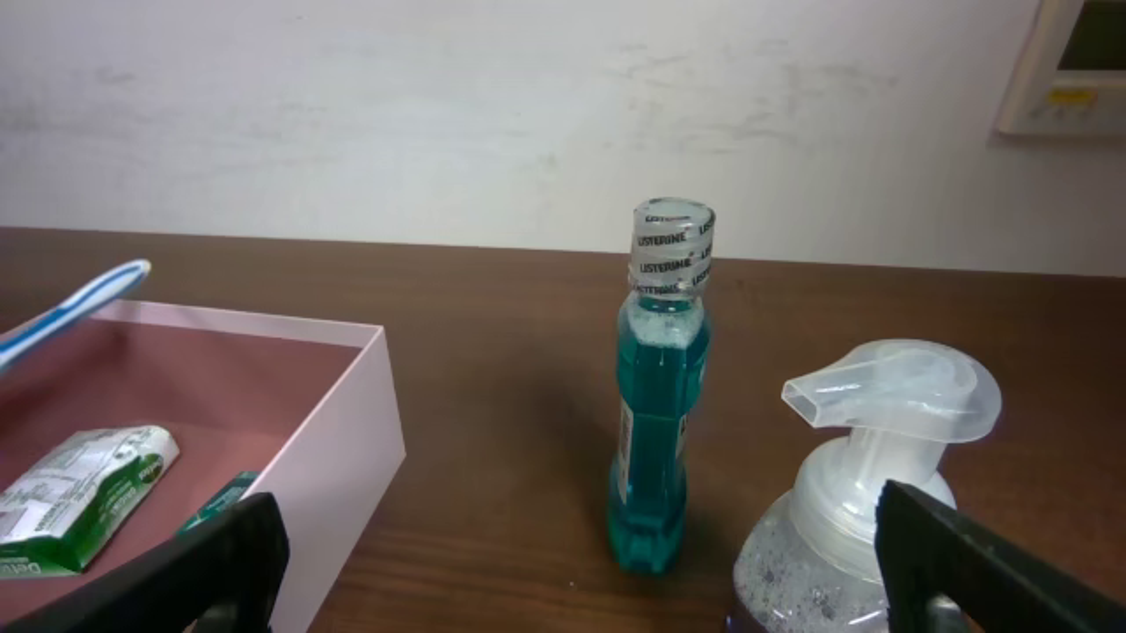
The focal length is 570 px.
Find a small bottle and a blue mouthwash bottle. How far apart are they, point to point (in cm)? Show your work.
Small bottle: at (905, 389), depth: about 13.9 cm
Blue mouthwash bottle: at (662, 317), depth: about 21.6 cm
Difference across the image: about 4.9 cm
Depth difference = 21.6 - 13.9 = 7.7 cm
Total distance = sqrt(difference across the image^2 + depth difference^2) = sqrt(4.9^2 + 7.7^2) = 9.1 cm
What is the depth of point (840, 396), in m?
0.136
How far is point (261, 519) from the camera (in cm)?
8.3
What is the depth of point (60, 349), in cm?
32.1
